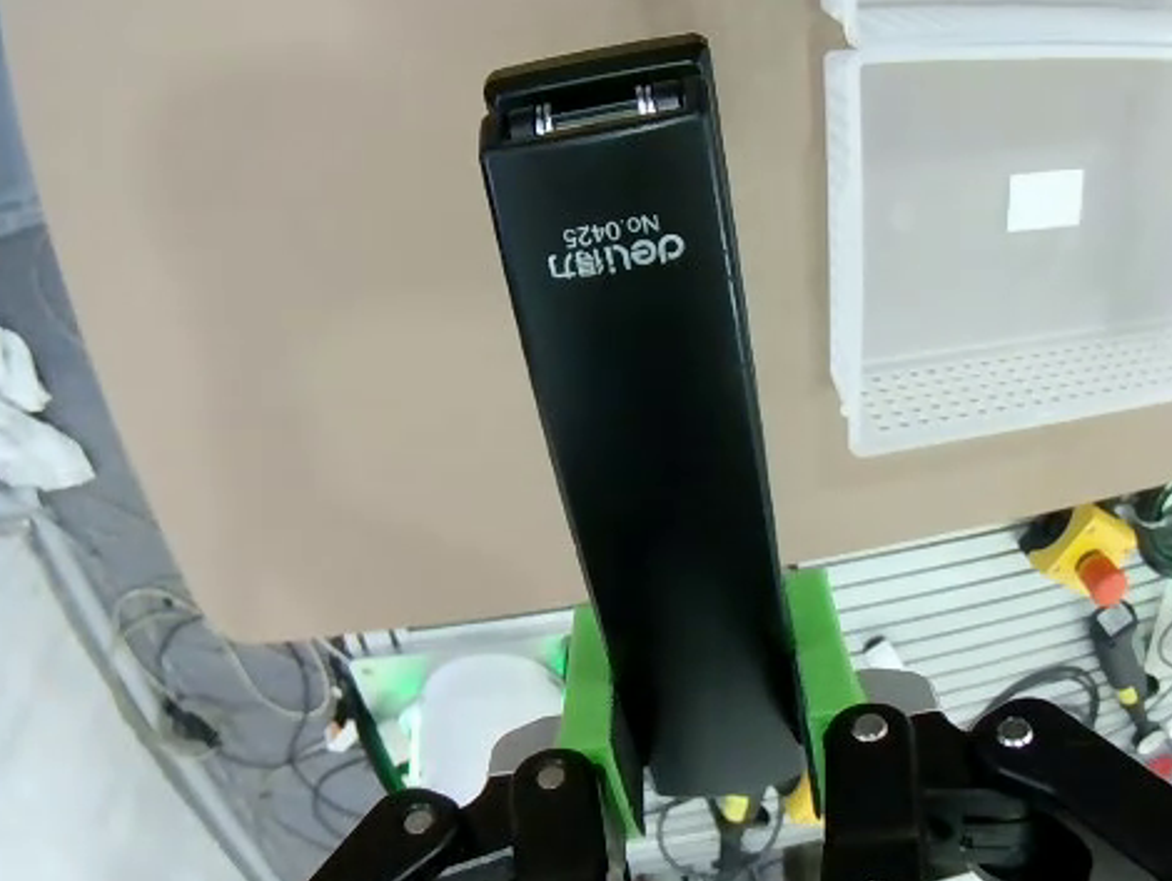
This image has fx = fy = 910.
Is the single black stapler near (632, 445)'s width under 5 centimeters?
Yes.

